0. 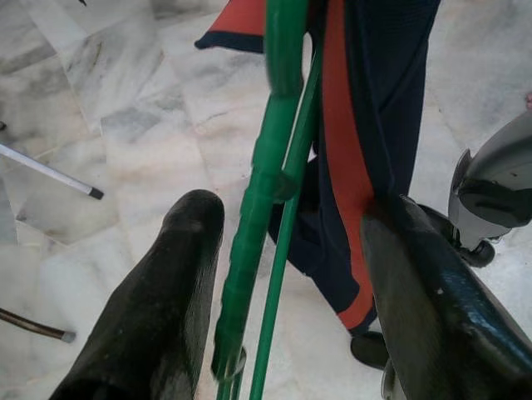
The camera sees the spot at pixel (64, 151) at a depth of 97.6 centimetres.
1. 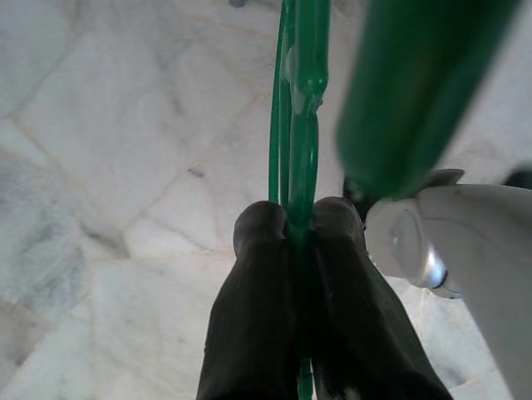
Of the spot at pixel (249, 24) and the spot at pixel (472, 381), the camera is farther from the spot at pixel (472, 381).
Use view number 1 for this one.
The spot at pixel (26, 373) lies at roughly 75.0 centimetres from the camera.
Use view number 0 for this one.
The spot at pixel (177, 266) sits 6.4 centimetres from the camera.
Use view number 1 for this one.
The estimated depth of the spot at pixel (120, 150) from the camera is 63.6 centimetres.
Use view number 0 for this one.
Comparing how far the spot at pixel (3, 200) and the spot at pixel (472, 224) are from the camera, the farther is the spot at pixel (3, 200).
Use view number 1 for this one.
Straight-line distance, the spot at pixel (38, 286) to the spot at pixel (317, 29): 84.6 centimetres.
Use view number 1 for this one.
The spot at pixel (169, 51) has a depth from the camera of 59.1 centimetres.
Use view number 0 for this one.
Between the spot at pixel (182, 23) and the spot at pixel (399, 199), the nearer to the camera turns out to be the spot at pixel (399, 199).
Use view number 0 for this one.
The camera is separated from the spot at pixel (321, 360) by 70.8 centimetres.
